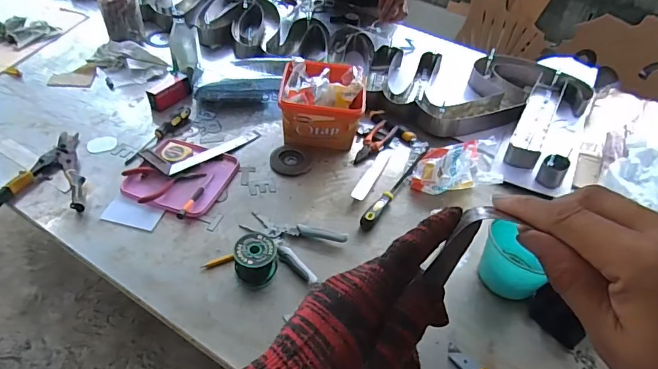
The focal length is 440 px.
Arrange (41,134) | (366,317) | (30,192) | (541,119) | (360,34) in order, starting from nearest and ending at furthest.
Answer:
(366,317), (30,192), (41,134), (541,119), (360,34)

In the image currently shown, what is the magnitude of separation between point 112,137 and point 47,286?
0.880 meters

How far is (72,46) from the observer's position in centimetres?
128.5

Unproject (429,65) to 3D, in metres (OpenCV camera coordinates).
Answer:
(0.289, -0.343, 1.273)

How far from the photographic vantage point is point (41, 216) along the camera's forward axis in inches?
32.52

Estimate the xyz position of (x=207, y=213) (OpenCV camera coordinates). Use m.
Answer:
(-0.238, 0.057, 0.869)

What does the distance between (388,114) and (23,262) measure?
4.678 ft

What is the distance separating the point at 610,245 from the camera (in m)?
0.205

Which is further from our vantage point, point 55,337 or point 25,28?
point 55,337

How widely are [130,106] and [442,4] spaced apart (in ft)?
5.165

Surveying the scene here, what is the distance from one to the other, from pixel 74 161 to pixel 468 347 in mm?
852

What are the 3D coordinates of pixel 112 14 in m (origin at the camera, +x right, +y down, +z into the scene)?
(-0.594, -0.466, 1.223)

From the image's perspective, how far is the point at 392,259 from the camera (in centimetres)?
26.8

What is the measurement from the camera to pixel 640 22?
171.3 cm

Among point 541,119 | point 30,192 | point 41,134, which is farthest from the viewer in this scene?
point 541,119

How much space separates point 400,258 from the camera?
268mm

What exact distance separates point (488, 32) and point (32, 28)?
1.759m

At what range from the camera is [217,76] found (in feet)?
3.695

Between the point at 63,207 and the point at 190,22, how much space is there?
2.489 ft

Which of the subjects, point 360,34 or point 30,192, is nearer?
point 30,192

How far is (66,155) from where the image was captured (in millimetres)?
931

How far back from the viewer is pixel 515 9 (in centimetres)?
190.4

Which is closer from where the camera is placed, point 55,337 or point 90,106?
point 90,106
